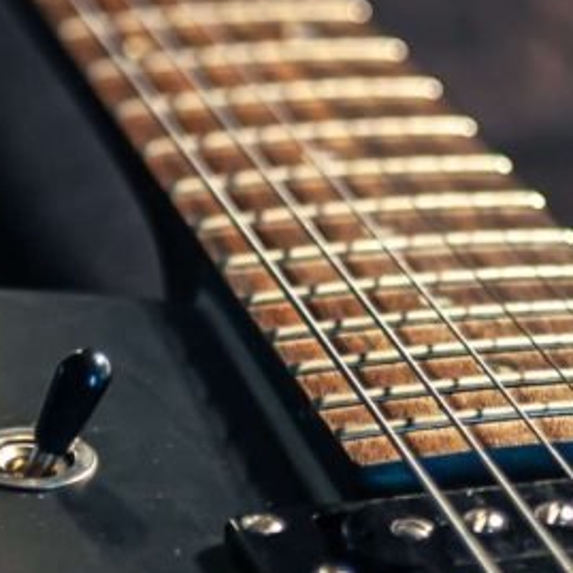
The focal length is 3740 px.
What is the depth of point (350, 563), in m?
0.505
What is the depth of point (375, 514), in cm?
51.3
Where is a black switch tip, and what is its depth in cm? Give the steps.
Location: (71, 401)
Endpoints: (41, 459), (96, 350)
Apparent size = √((96 - 41)² + (459 - 350)²) = 122 px
Real size ≈ 1.7 cm
Depth = focal length · real size / apparent size = 3740 · 1.7 / 122 = 52.1 cm
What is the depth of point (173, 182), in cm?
60.9
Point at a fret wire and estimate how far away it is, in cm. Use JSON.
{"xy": [550, 412], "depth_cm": 54.6}
